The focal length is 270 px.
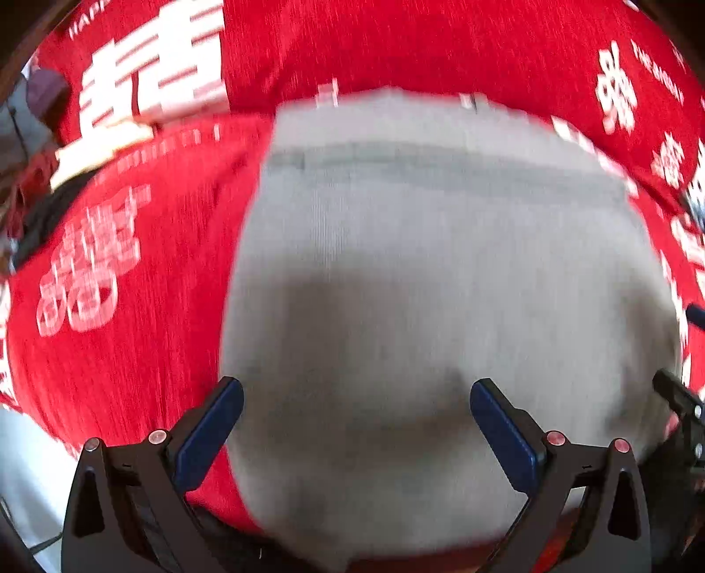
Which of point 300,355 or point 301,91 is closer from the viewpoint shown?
point 300,355

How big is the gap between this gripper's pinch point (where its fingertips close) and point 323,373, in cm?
1.5

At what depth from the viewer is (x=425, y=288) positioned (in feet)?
0.47

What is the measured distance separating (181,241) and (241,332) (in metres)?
0.12

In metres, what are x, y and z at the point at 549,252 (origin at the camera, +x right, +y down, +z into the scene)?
(0.135, -0.033, 0.151)

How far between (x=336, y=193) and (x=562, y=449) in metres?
0.18

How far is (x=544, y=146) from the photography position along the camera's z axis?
0.23m

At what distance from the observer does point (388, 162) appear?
19.1 cm

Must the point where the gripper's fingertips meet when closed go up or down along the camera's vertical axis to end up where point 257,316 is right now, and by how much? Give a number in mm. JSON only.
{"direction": "up", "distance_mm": 25}

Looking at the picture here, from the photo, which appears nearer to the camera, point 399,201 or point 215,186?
point 399,201

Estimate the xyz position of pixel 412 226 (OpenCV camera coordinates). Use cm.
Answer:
(3.6, -4.5, 16.0)

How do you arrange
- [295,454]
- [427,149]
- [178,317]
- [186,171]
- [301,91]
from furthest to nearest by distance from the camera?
[301,91]
[186,171]
[427,149]
[178,317]
[295,454]

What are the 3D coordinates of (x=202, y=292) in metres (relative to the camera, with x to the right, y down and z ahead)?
(-0.103, -0.005, 0.164)

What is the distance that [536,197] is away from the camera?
0.575 feet

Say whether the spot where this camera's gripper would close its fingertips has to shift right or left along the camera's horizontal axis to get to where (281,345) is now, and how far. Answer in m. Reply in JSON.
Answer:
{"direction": "left", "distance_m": 0.038}

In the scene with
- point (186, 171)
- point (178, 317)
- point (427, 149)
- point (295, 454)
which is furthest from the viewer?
point (186, 171)

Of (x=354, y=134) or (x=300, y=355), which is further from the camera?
(x=354, y=134)

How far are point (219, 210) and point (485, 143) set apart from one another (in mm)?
268

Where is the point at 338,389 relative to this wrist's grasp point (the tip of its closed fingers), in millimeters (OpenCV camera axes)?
(-8, 10, -3)

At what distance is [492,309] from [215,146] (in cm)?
35.1

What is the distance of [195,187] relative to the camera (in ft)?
0.75

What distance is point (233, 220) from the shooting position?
193 millimetres

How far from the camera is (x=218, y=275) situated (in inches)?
6.58

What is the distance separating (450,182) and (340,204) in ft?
0.28

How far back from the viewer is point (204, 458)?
0.07 meters

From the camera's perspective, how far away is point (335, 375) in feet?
0.43

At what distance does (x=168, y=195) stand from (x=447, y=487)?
1.094 ft
